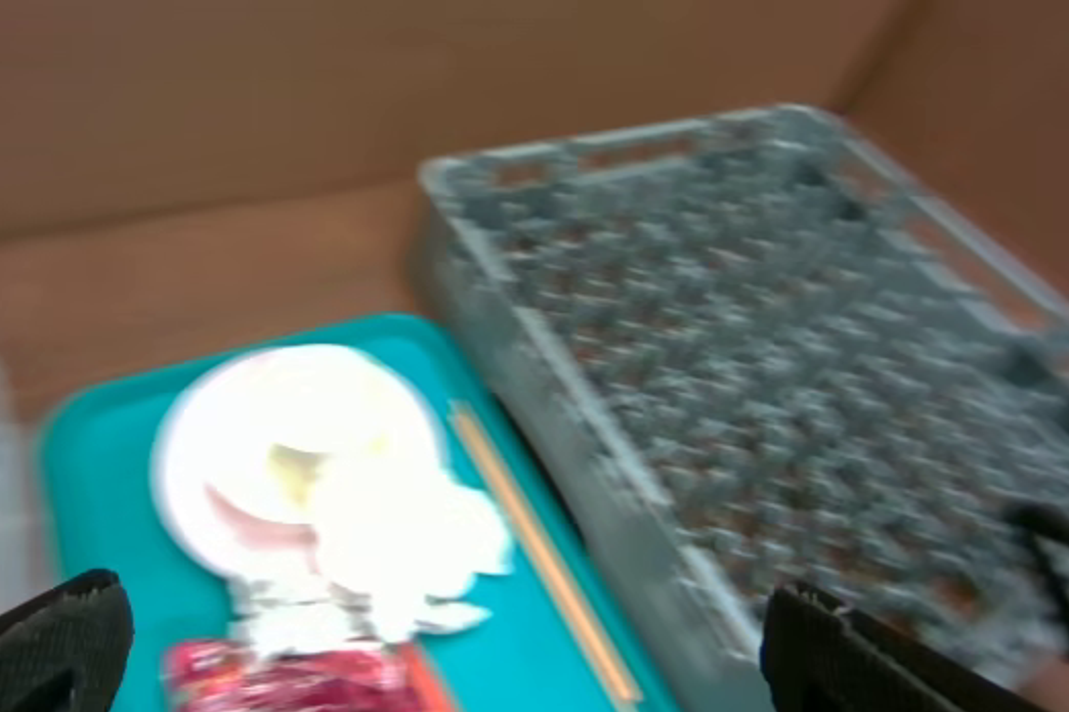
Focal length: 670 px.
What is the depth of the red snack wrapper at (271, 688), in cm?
35.2
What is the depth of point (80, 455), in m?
0.440
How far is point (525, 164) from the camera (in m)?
0.590
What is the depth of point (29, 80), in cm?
45.8
